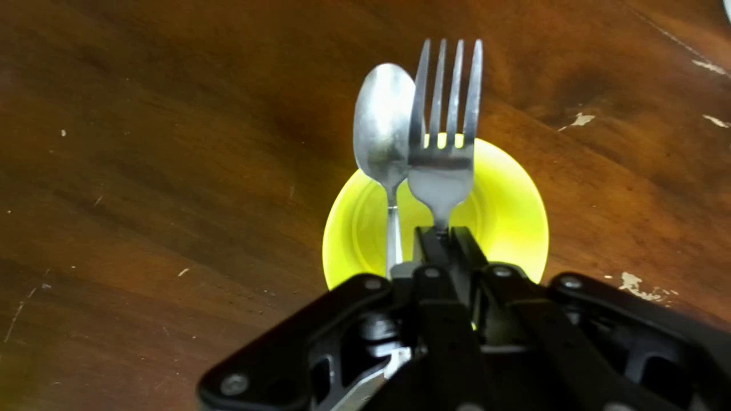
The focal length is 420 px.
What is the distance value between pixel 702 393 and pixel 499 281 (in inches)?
1.98

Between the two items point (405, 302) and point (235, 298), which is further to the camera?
point (235, 298)

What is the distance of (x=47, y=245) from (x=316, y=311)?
0.702ft

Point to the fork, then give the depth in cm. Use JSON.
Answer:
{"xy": [441, 178], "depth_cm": 17.5}

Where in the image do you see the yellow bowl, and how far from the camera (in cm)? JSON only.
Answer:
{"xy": [509, 212], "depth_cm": 25.5}

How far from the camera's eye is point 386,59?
242 mm

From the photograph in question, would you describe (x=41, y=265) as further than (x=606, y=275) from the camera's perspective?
No

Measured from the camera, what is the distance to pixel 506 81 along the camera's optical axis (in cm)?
25.4

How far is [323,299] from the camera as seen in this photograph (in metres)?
0.113

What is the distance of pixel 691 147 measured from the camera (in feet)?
0.915

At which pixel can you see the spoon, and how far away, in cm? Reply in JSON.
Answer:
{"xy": [382, 120], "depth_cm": 18.2}

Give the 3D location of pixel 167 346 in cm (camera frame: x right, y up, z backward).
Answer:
(-12.5, -8.6, -25.9)

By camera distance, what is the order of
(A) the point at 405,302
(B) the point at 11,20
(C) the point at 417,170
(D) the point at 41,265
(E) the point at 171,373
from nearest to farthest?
(A) the point at 405,302, (C) the point at 417,170, (B) the point at 11,20, (D) the point at 41,265, (E) the point at 171,373

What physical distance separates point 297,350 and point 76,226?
210 millimetres

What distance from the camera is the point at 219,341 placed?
263 millimetres

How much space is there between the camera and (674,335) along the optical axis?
9.8cm

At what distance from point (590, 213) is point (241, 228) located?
226 millimetres

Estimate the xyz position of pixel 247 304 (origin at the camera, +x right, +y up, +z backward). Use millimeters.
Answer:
(-76, -60, -261)

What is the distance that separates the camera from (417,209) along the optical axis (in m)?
0.261

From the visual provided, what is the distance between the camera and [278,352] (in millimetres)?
92
